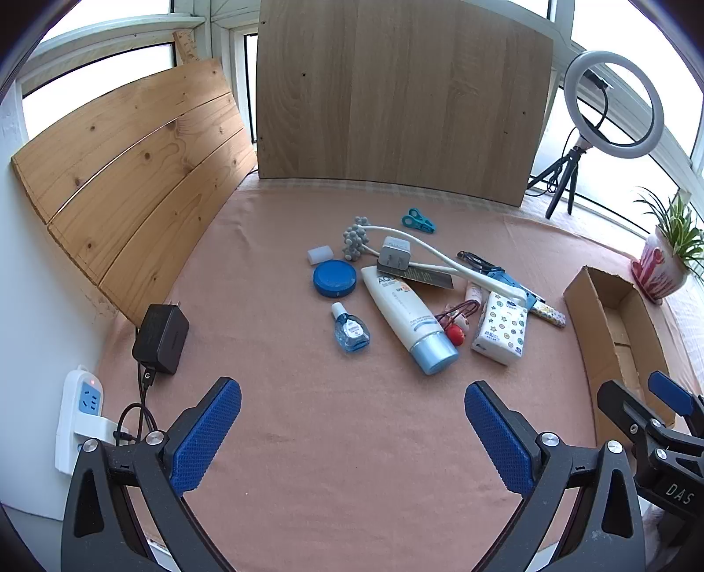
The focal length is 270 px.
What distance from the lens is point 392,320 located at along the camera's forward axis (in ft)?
0.875

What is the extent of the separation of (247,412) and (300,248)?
21.8 cm

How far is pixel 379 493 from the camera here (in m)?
0.183

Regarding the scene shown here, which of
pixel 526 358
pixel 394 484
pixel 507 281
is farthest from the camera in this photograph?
pixel 507 281

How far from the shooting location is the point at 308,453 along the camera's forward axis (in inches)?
7.96

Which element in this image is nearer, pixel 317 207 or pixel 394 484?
pixel 394 484

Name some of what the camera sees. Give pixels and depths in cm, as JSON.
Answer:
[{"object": "white massager", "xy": [357, 238], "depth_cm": 31.1}, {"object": "white plug", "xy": [395, 255], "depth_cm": 31.1}, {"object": "blue eye-drop bottle", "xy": [351, 330], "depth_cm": 26.0}, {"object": "round blue tin", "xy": [335, 278], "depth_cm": 30.5}, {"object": "white sunscreen tube", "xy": [407, 315], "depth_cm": 26.1}, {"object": "black charger", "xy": [161, 339], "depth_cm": 21.3}]

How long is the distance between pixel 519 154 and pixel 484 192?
0.384 feet

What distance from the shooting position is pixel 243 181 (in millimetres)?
473

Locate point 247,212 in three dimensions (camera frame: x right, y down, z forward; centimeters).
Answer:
(-17.3, -14.3, 40.1)

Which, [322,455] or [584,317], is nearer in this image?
[322,455]

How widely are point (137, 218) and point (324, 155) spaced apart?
0.341 meters

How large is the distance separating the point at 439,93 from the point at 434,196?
0.201 metres

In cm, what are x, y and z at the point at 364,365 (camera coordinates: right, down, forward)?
(1.0, 6.3, 25.7)

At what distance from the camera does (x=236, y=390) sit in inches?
4.16

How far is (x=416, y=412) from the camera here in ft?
0.756

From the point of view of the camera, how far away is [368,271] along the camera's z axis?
0.306m

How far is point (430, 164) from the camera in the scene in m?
0.450
